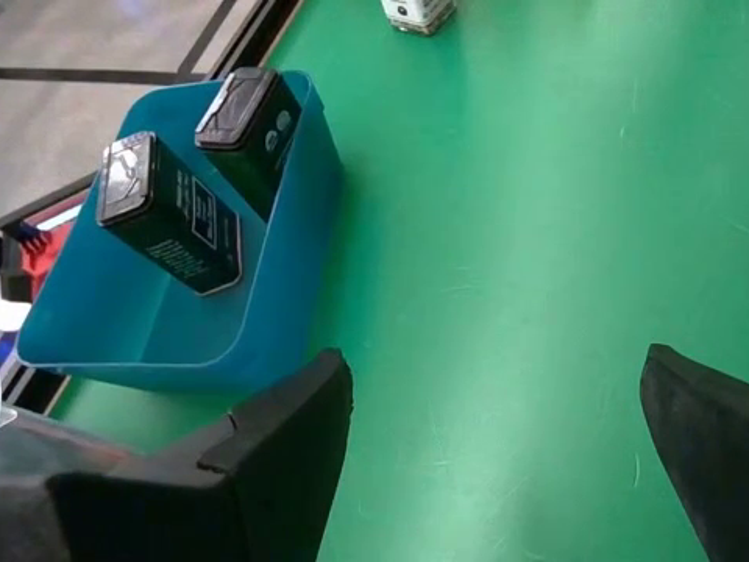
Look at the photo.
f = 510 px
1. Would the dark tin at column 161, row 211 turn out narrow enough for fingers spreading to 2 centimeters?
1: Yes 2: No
2: No
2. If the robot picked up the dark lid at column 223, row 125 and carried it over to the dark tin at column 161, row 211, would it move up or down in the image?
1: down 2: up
1: down
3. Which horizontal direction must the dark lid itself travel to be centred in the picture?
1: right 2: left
1: right
